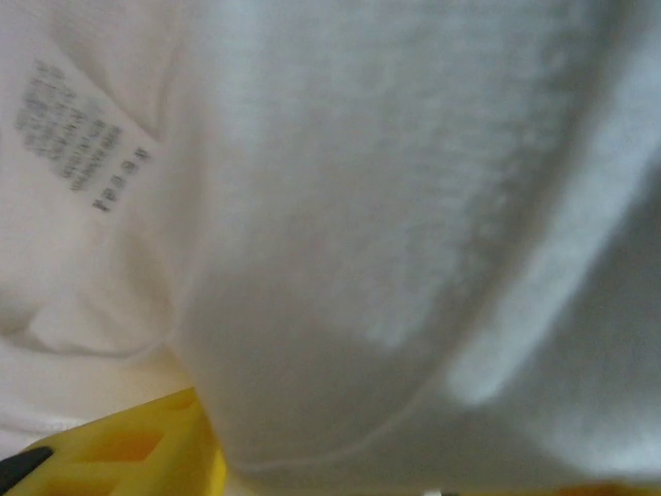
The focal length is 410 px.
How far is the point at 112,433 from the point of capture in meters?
0.069

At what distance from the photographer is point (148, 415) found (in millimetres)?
75

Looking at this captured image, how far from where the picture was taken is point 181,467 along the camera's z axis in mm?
61

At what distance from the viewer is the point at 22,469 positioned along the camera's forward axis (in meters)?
0.059

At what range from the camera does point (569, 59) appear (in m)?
0.067

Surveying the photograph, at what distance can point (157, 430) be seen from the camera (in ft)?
0.232

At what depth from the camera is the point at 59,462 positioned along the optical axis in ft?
0.199

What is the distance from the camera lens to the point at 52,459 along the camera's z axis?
2.42 inches
